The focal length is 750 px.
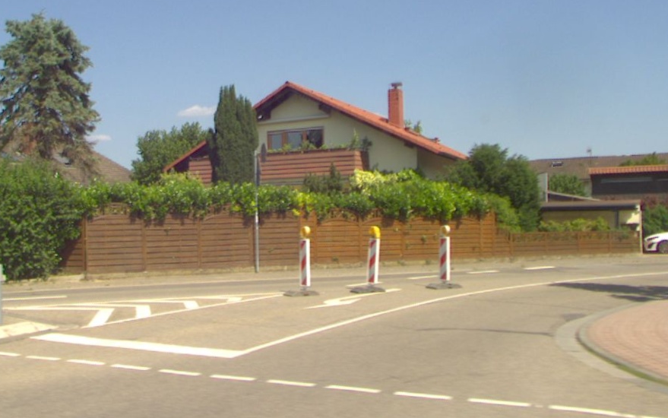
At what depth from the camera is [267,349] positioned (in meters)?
9.85

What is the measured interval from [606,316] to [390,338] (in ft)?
16.9

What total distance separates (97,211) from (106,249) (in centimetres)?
111

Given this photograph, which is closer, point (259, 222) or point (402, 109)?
point (259, 222)

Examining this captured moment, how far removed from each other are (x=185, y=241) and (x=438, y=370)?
49.0 feet

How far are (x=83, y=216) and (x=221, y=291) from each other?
209 inches

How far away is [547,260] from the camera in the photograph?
1207 inches

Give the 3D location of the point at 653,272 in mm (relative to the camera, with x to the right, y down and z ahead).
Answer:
(10239, 2032, 26571)

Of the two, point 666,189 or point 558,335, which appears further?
point 666,189

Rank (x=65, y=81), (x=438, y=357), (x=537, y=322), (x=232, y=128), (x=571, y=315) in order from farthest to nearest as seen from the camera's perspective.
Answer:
(x=232, y=128), (x=65, y=81), (x=571, y=315), (x=537, y=322), (x=438, y=357)

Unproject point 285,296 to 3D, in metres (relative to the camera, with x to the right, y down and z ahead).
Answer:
(-1.15, 1.94, 17.34)

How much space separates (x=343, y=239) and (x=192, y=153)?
39.4 feet

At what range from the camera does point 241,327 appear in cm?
1218

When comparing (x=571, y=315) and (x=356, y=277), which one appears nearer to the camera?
(x=571, y=315)

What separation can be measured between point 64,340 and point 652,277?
64.5ft

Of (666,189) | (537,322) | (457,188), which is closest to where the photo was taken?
(537,322)

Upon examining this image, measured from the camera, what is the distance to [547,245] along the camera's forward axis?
30.7 m

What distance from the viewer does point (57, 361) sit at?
8.55 metres

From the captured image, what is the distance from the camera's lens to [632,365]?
9.23 metres

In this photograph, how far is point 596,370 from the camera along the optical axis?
909cm

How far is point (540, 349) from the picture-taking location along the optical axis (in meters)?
10.3

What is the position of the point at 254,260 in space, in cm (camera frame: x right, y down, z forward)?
(-256, 158, 2367)

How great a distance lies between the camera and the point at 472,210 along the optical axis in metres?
28.7
